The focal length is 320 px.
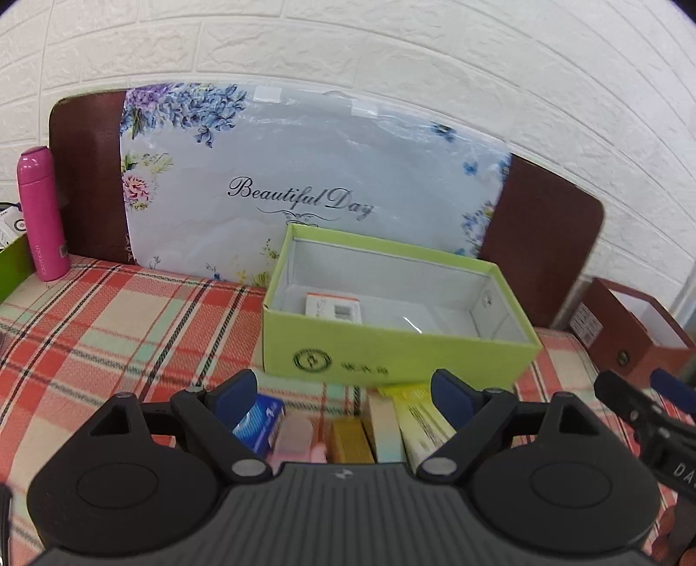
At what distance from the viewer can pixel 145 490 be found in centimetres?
4.5

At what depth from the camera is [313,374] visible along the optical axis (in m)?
0.307

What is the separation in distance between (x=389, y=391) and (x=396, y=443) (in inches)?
3.01

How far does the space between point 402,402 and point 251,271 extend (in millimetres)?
264

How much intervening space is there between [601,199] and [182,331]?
625mm

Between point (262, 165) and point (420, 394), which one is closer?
point (420, 394)

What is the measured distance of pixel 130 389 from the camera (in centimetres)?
25.5

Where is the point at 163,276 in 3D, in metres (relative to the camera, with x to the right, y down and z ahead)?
(-0.250, -0.025, 0.400)

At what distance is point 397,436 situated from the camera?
23.5 cm

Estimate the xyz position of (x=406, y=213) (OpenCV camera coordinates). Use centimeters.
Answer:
(7.7, -9.7, 37.8)

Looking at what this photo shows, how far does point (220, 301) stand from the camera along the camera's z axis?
38.3cm

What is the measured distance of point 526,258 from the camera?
16.31 inches

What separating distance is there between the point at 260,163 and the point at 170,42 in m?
0.209

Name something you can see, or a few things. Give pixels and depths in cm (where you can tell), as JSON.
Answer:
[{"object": "white barcode box", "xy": [334, 308]}, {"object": "gold box", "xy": [350, 440], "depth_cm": 23.2}, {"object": "green box", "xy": [392, 348], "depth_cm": 28.2}, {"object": "clear cup", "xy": [418, 320]}, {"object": "blue packet", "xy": [261, 420], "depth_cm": 24.5}, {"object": "plaid tablecloth", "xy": [109, 331], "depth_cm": 29.9}]

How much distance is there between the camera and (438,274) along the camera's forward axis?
41.8cm

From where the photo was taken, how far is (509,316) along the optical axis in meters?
0.352

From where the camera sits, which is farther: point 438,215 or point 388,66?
point 438,215
